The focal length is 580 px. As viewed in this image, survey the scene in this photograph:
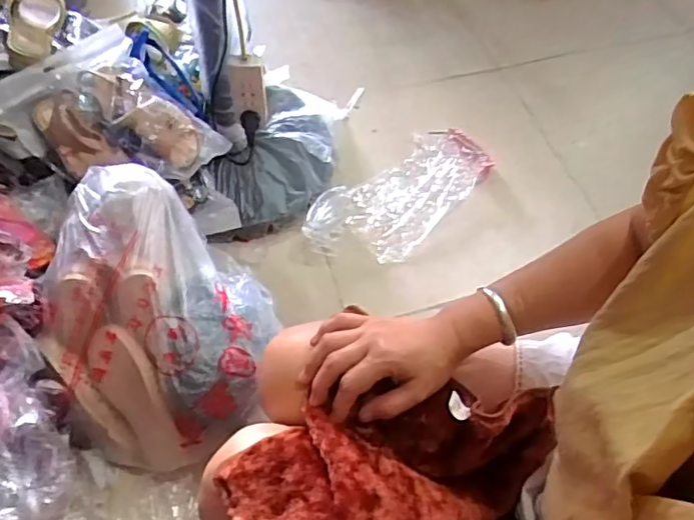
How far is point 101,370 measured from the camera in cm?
83.1

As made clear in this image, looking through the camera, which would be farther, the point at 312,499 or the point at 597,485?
the point at 312,499

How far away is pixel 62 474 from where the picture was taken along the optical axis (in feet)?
2.56

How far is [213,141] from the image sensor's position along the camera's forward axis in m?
1.07

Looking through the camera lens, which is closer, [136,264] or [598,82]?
[136,264]

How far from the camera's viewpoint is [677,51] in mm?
1676

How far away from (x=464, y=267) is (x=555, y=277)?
67.1cm

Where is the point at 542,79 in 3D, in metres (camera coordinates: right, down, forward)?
(0.525, -0.486, 1.553)

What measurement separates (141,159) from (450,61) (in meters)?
0.88

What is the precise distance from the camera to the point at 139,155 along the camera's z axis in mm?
1023

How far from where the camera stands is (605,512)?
0.989 ft

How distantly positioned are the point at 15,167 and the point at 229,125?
389 millimetres

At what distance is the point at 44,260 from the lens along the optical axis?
885 millimetres

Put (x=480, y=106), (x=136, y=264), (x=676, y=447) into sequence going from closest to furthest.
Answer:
(x=676, y=447) < (x=136, y=264) < (x=480, y=106)

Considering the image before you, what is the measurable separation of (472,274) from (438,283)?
0.08 meters

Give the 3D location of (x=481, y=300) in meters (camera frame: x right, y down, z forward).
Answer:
(0.123, 0.037, 0.531)

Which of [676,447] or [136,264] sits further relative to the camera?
[136,264]

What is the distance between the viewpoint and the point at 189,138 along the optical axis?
1050 millimetres

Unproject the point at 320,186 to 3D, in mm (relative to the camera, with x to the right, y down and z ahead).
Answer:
(-53, -151, 1186)

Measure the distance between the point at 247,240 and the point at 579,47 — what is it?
3.682 feet

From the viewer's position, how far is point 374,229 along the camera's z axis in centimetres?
118.3

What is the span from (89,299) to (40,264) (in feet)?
0.43

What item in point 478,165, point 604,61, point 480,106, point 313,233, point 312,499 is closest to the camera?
point 312,499
